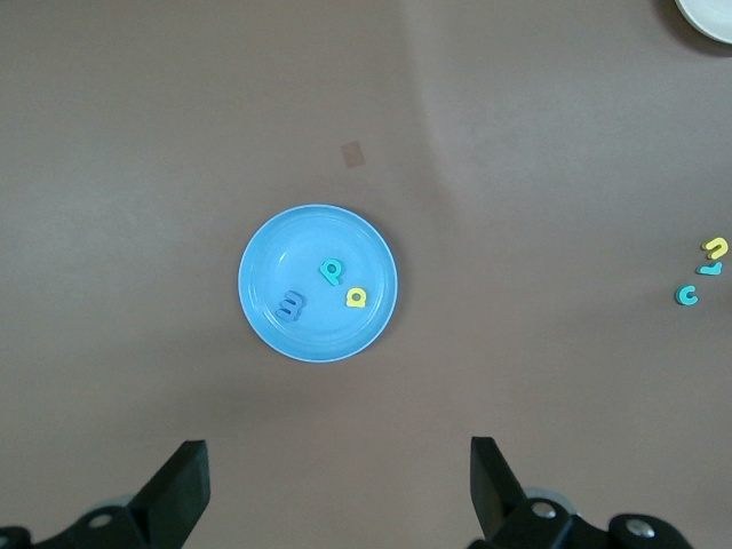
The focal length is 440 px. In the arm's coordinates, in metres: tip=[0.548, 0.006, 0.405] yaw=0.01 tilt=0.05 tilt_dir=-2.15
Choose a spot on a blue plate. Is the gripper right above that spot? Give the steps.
Blue plate: pixel (318, 268)
Where the gripper would land: (370, 286)
Gap right in the image ≈ -0.066 m
Gap up in the image ≈ 0.025 m
Image right, in the arm's axes = (cos(yaw), sin(yaw)) = (cos(0.01), sin(0.01)) = (1.000, 0.010)
Image up, in the arm's axes = (-sin(yaw), cos(yaw)) = (-0.010, 1.000)
Move = gap right · image right + gap up · image up = -0.066 · (1.000, 0.010) + 0.025 · (-0.010, 1.000) = (-0.066, 0.024) m
Goal = tip + move = (0.548, 0.006) + (-0.066, 0.024) = (0.482, 0.030) m
Length of the move = √((-0.066)² + 0.024²) = 0.070 m
Lined up (within 0.02 m)? 0.070 ≥ 0.02, so no
